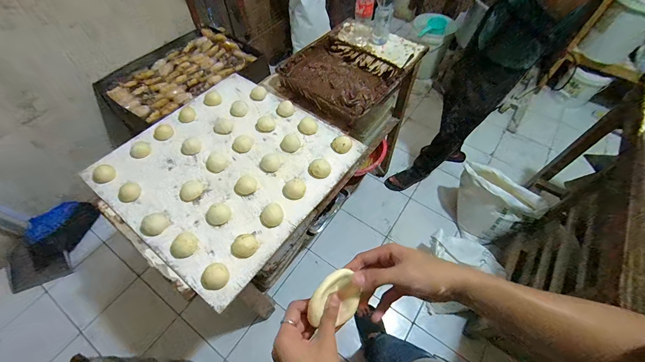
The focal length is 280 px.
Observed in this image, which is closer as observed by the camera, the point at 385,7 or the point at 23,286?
the point at 385,7

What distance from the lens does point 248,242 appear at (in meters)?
0.651

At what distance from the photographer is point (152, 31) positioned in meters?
1.570

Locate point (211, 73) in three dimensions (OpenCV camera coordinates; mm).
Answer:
(-593, -576, 1501)

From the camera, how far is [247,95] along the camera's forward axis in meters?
0.982

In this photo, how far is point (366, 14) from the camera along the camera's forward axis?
1071 millimetres

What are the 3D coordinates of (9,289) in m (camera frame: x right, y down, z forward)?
(-1.595, 0.552, 1.426)

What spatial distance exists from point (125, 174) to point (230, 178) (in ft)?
0.931

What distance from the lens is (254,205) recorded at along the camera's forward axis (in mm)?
723

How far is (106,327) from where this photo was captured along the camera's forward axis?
1.364 meters

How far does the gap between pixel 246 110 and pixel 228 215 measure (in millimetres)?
379

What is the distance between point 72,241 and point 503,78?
2.323 metres

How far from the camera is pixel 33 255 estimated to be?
1456 millimetres

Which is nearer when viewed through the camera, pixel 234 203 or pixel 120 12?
pixel 234 203

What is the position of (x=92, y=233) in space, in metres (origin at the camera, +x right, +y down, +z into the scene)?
(-1.260, 0.288, 1.537)

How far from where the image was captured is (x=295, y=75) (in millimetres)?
986

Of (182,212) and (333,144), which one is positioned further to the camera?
(333,144)

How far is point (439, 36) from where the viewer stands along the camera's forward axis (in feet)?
6.969

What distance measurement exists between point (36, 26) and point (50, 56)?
121mm

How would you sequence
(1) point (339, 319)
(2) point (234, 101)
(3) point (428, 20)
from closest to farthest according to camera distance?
(1) point (339, 319) < (2) point (234, 101) < (3) point (428, 20)

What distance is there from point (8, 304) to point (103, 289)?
0.458 m

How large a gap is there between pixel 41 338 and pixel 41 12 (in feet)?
4.834

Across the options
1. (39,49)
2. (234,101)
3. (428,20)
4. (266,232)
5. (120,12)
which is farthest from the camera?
(428,20)
